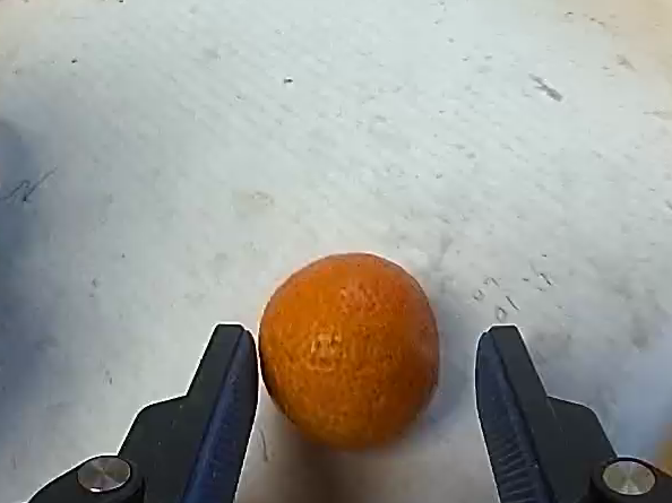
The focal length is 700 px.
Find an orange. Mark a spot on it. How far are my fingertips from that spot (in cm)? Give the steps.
Where the fingertips would meet: at (365, 355), depth: about 12.9 cm
Orange: at (350, 340), depth: about 10.2 cm
Ahead = object depth - fingertip depth = 10.2 - 12.9 = -2.7 cm
Right of the fingertips: about -0.3 cm
Down from the fingertips: about -1.0 cm
Total distance = sqrt(ahead^2 + right^2 + down^2) = sqrt((-2.7)^2 + (-0.3)^2 + (-1.0)^2) = 2.9 cm
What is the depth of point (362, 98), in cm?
17.5
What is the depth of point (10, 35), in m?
0.194
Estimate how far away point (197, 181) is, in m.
0.164
